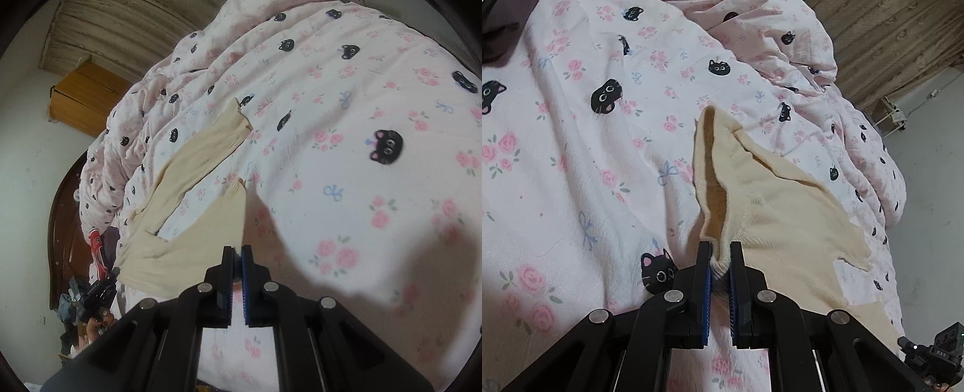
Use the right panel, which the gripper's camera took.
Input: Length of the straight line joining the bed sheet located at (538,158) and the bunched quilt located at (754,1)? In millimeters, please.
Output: About 409 millimeters.
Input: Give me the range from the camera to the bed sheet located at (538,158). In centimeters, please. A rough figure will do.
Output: About 10 centimeters.
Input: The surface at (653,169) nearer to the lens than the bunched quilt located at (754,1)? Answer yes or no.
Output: Yes.
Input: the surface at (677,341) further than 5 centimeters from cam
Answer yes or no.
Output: Yes.
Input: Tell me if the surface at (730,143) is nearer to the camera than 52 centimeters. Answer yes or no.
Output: Yes.
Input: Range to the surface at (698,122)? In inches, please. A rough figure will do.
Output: About 9 inches.
